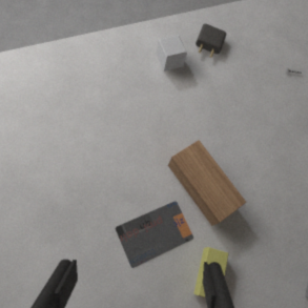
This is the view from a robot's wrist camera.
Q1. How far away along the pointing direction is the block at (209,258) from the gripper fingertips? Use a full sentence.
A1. The fingertips would draw level with the block at (209,258) after a forward move of 17.5 cm.

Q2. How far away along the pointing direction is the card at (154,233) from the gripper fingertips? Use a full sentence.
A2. The fingertips would draw level with the card at (154,233) after a forward move of 20.1 cm.

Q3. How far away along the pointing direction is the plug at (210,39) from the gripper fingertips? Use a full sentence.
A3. The fingertips would draw level with the plug at (210,39) after a forward move of 36.0 cm.

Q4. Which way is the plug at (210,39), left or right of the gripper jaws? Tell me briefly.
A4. Measured against the claw, the plug at (210,39) lies right.

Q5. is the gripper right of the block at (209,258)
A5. No

